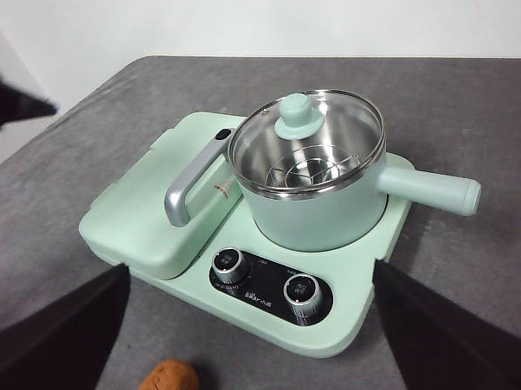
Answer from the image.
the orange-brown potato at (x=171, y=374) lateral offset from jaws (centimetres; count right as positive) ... -7.3
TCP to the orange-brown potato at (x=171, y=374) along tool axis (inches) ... 6.5
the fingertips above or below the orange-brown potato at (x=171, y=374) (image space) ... above
